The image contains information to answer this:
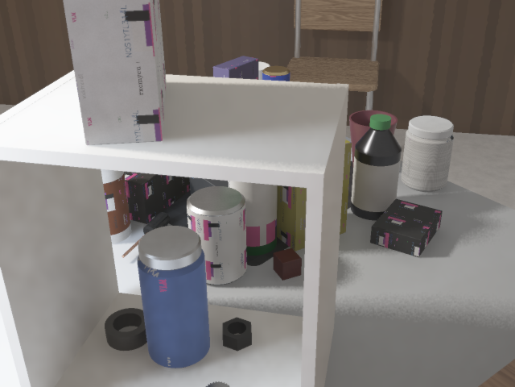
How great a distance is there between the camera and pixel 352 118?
106.6cm

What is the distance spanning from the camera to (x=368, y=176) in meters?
0.90

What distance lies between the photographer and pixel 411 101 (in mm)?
3352

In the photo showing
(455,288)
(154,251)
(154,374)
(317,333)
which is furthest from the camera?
(455,288)

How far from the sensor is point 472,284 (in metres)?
0.79

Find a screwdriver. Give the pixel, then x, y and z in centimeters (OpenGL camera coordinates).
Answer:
(152, 224), at (-15.3, -4.5, -88.5)

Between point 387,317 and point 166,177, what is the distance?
16.00 inches

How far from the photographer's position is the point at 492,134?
3.35m

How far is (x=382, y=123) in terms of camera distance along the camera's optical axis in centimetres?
87.3

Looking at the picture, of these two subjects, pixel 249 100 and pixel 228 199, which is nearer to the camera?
pixel 249 100

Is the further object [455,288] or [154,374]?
[455,288]

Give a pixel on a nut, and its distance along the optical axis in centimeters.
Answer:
[239,329], 68.8 centimeters

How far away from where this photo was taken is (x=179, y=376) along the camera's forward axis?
633 millimetres

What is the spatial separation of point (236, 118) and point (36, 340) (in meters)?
0.29

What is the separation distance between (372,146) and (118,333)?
0.44 meters

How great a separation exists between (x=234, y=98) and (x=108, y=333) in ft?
0.99

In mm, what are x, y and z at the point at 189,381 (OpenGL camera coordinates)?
(-70, -194, -627)

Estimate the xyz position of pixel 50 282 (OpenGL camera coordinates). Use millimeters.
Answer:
(-203, -87, -596)

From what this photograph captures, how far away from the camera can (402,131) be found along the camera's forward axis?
340.3 cm
